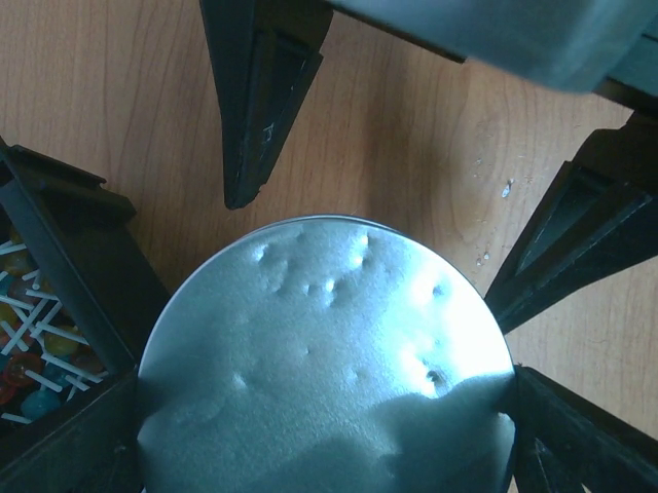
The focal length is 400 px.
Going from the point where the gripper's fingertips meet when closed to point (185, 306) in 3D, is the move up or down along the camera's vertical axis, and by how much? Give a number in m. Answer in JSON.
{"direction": "up", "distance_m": 0.022}

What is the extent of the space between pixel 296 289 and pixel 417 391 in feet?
0.109

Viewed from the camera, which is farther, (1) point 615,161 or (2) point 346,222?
(1) point 615,161

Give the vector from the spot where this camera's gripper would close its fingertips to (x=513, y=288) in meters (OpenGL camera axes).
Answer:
(0.058, 0.022, -0.029)

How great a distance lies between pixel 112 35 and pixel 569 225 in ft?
0.764

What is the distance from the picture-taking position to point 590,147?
0.415ft

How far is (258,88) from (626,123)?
0.346 ft

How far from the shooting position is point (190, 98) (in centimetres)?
20.6

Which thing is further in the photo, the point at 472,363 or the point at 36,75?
the point at 36,75

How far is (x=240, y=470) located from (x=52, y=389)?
137 mm

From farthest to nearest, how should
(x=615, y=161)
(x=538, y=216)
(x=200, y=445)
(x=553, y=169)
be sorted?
(x=553, y=169), (x=538, y=216), (x=615, y=161), (x=200, y=445)

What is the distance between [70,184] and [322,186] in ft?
0.353

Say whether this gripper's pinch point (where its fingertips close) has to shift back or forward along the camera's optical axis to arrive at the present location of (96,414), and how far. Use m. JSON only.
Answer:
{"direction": "back", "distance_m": 0.022}

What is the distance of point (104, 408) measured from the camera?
76 millimetres

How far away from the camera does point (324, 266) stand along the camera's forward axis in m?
0.086

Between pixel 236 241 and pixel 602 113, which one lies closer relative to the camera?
pixel 236 241

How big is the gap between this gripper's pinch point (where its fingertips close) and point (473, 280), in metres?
0.123

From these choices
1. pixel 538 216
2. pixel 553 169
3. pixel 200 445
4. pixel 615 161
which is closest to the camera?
pixel 200 445

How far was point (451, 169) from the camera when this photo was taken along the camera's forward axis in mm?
198

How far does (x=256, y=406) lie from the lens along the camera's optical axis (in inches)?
3.24

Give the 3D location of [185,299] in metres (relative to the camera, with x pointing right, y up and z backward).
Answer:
(-0.030, -0.011, -0.085)

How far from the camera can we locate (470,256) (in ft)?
0.640

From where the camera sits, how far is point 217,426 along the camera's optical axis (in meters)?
0.082

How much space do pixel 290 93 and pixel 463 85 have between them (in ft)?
0.349

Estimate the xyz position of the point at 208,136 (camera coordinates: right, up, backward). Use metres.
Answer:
(-0.060, 0.057, -0.204)

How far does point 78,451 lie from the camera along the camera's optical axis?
0.069m

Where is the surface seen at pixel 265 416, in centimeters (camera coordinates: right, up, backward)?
(-1.2, -3.4, -8.2)
